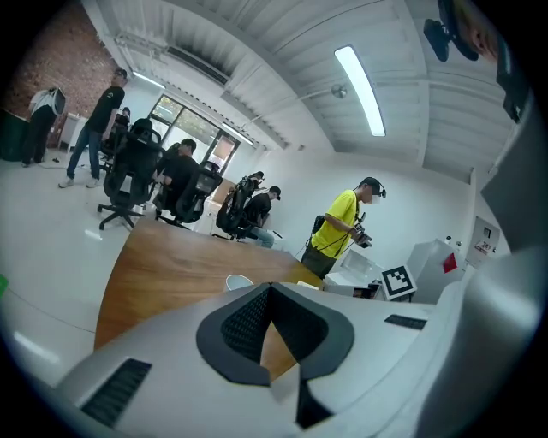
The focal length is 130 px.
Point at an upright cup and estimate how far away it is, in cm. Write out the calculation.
Position in the image: (241, 281)
Edge pixels: (225, 284), (249, 278)
Apparent size = √((249 − 225)² + (284 − 278)²) = 25 px
Actual size ≈ 6.0 cm
Depth = focal length × actual size / apparent size = 130 × 6.0 / 25 = 31.2 cm
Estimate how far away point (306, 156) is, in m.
3.189
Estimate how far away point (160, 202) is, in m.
1.324
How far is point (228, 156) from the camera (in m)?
4.716
